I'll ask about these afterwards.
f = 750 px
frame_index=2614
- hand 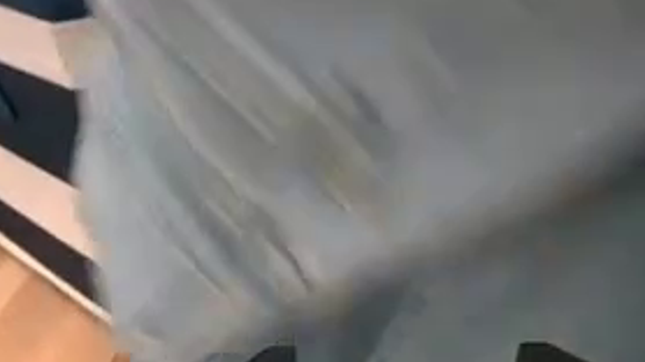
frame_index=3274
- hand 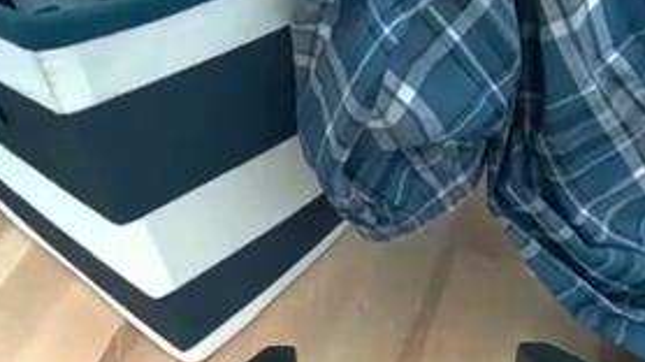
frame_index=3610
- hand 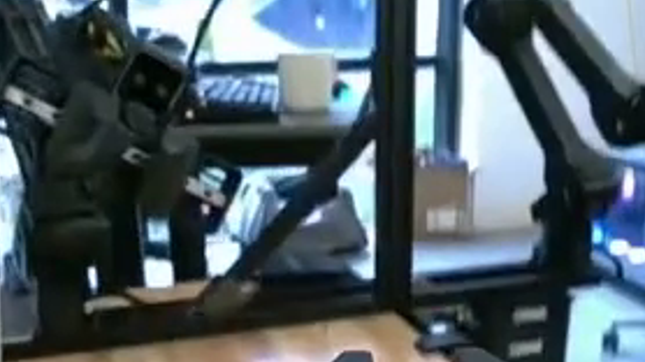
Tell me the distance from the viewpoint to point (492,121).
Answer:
~3.424 m
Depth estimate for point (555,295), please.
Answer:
~0.895 m
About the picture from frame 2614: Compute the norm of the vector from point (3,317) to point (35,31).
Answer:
~0.312 m
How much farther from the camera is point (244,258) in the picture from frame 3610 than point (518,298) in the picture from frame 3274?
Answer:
0.462 m
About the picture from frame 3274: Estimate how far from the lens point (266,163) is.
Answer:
~0.357 m
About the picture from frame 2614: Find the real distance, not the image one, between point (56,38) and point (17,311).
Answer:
~0.313 m
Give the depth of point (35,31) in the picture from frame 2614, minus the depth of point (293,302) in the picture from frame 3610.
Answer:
-0.692 m
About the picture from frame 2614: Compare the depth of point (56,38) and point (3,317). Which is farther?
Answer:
point (3,317)
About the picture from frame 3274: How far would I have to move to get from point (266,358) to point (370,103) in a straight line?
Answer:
~0.182 m
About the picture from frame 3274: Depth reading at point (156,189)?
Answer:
~0.309 m
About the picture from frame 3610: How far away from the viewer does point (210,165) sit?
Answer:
~0.592 m
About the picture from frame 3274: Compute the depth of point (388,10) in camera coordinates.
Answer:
~0.261 m
